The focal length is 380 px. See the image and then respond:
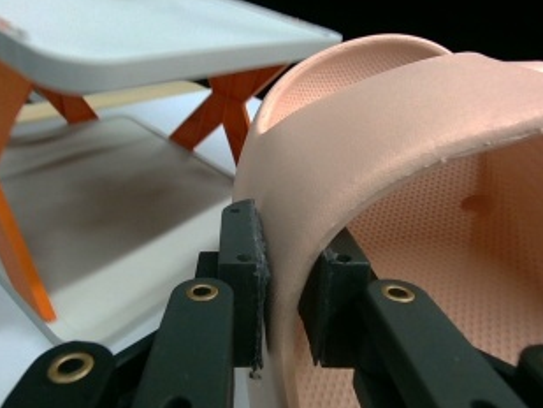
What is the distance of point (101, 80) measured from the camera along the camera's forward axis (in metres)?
0.136

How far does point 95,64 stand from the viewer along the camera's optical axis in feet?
0.434

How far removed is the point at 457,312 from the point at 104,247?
0.236 metres

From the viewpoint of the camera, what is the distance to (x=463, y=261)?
185 millimetres

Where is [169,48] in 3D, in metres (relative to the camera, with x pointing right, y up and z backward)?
(-0.045, 0.068, -0.163)

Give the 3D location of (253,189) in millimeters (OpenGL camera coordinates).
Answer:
(-6, 5, -123)

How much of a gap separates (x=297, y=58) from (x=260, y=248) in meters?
0.191

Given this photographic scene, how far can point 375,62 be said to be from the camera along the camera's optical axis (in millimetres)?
180

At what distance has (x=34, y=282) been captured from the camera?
21.0 centimetres

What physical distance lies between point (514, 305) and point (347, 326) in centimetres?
13.0

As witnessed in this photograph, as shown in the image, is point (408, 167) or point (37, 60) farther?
point (37, 60)

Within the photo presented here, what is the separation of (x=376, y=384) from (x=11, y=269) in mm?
227

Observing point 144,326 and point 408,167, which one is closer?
point 408,167

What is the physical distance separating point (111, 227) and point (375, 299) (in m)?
0.274

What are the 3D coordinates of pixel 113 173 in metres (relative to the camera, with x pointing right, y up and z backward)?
(-0.155, 0.030, -0.363)

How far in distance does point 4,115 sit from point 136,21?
0.273ft

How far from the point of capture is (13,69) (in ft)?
0.447

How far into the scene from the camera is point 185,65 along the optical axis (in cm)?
16.6

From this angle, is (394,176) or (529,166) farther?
(529,166)

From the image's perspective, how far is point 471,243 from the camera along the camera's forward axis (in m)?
0.186

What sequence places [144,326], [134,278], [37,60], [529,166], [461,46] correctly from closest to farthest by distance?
[37,60] < [529,166] < [144,326] < [134,278] < [461,46]

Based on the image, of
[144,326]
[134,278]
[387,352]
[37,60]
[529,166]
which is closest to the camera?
[387,352]

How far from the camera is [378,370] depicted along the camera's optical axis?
0.071 metres
